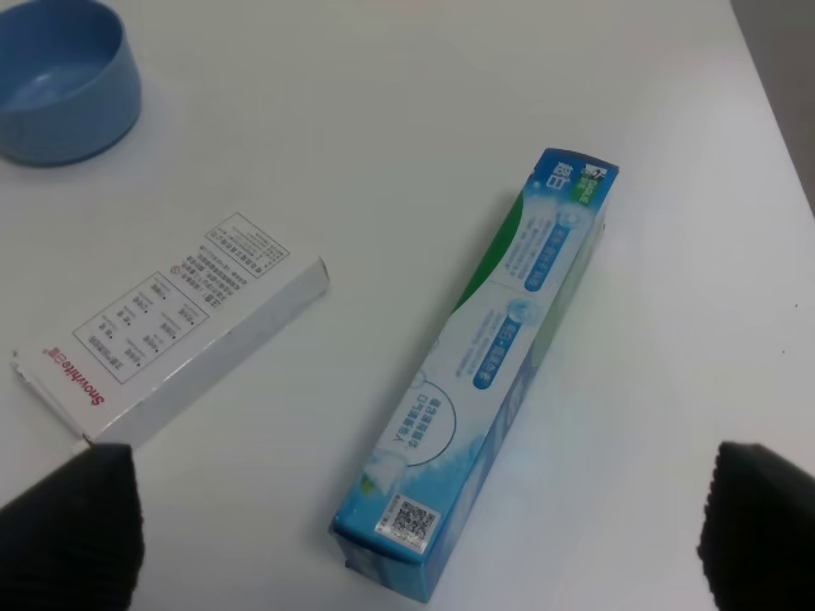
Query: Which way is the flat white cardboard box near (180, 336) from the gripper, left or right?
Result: left
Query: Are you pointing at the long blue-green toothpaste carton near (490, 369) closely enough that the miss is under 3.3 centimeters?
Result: no
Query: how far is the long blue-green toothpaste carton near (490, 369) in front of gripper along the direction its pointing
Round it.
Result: 15 centimeters
